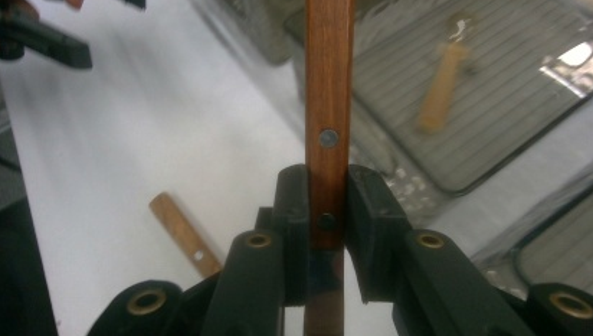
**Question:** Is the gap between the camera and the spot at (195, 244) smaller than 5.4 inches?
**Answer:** no

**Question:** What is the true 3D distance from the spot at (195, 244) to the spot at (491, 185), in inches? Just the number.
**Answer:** 8.5

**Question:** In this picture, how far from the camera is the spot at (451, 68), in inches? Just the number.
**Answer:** 9.8

